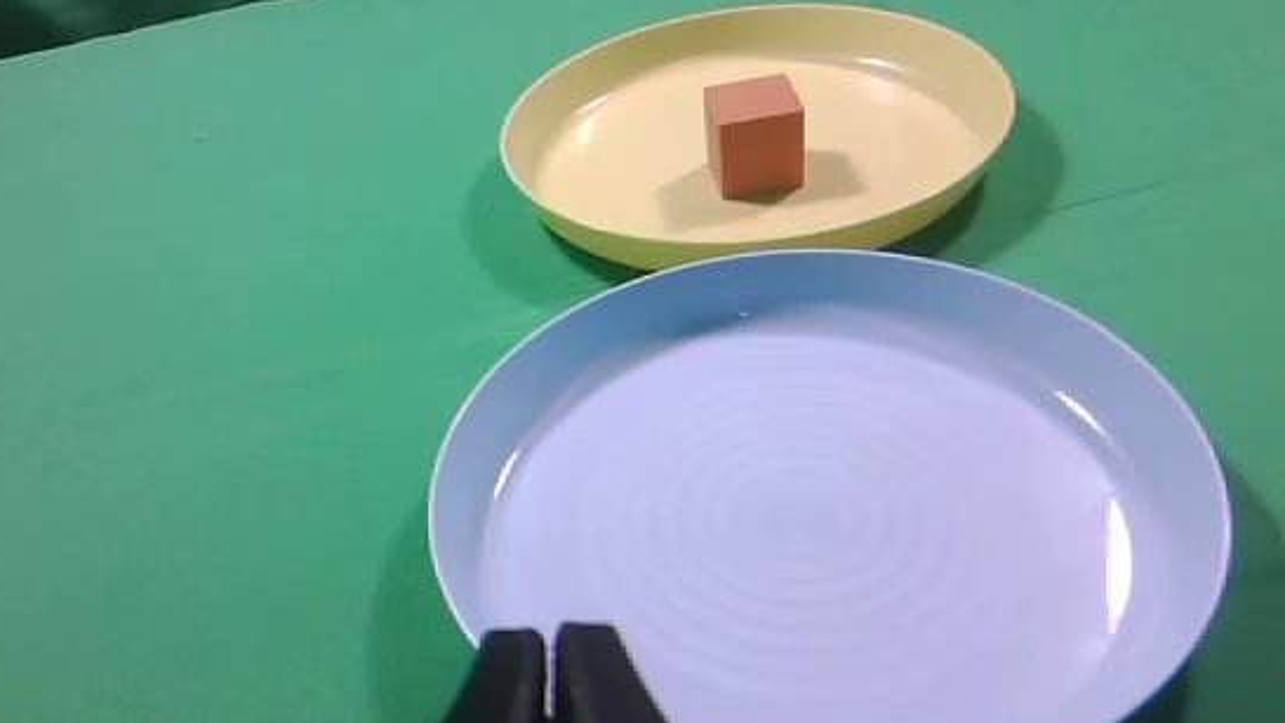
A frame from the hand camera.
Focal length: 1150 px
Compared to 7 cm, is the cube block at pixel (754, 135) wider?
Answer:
No
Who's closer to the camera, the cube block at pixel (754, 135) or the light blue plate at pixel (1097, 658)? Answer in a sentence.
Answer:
Between the cube block at pixel (754, 135) and the light blue plate at pixel (1097, 658), the one that comes first in depth is the light blue plate.
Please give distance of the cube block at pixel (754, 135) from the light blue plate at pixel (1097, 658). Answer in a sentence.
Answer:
In the real scene, the cube block at pixel (754, 135) and the light blue plate at pixel (1097, 658) are separated by 237 mm, point to point.
